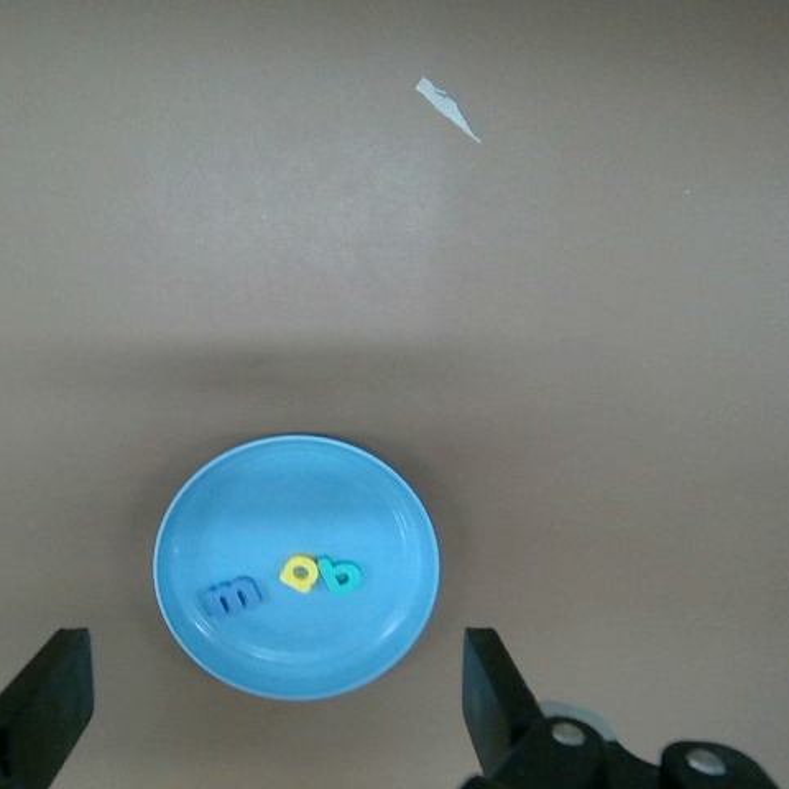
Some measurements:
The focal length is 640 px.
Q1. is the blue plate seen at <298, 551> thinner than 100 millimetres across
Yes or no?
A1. No

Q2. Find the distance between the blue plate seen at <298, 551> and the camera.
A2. 460 millimetres

